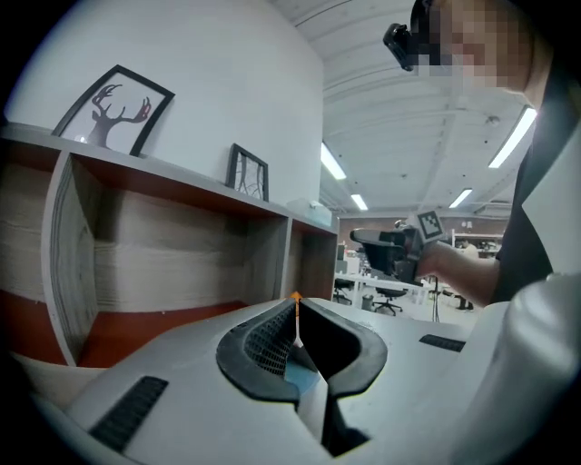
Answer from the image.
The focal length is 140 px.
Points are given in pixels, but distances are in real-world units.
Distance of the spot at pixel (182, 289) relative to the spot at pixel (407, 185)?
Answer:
163.0 inches
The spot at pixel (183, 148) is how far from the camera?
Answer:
7.8 inches
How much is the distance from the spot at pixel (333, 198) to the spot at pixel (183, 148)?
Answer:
179.7 inches
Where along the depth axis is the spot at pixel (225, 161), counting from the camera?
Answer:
10.7 inches
